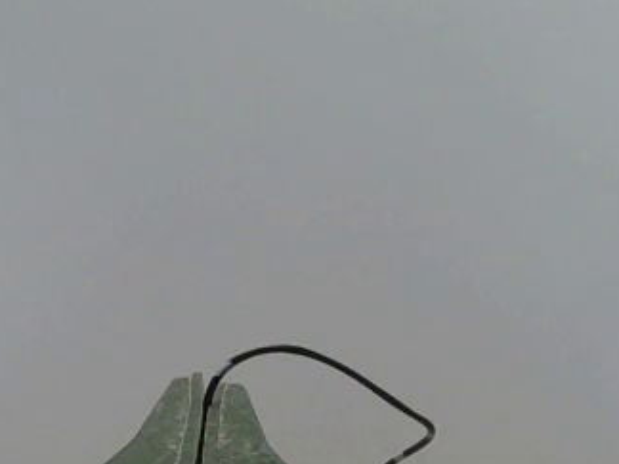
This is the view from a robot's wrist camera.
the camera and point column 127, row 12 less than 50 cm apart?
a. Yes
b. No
b
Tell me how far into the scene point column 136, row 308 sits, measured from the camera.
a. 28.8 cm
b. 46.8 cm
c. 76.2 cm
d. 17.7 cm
c
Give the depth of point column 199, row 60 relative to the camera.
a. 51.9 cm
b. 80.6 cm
b
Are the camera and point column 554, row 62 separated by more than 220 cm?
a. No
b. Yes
a
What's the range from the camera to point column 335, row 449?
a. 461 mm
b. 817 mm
b
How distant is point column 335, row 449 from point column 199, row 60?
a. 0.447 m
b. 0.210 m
a
